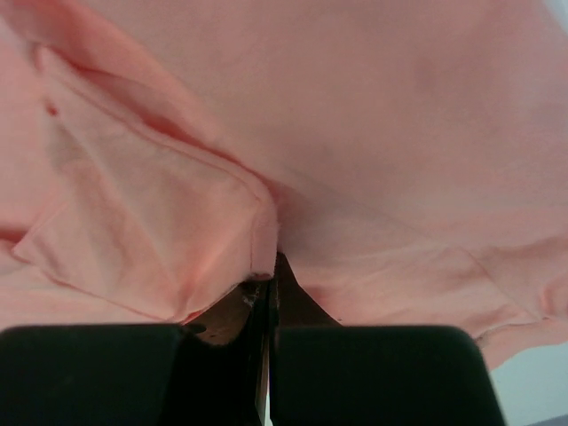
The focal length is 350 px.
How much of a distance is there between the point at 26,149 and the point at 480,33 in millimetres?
142

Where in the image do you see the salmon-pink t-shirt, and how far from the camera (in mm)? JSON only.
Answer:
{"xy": [177, 222], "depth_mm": 132}

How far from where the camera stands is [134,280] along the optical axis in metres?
0.160

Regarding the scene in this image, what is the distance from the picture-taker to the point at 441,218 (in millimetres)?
123

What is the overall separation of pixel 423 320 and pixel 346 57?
136 millimetres

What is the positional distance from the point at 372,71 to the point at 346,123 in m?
0.016

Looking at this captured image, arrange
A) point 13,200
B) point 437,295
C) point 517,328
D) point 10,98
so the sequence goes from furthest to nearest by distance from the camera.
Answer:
point 517,328, point 437,295, point 13,200, point 10,98

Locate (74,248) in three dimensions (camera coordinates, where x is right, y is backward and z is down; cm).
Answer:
(-8.7, -14.4, 1.3)

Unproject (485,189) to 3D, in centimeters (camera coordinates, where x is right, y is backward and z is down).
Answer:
(6.4, -11.2, -0.8)

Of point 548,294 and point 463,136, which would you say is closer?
point 463,136

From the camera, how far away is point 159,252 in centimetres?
14.4

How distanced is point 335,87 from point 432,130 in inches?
1.23

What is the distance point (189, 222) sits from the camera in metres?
0.132

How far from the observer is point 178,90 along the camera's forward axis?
9.7 centimetres

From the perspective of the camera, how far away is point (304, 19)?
0.082 m

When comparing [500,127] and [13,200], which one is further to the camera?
[13,200]

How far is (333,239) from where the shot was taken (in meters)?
0.134

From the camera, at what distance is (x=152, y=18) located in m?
0.083
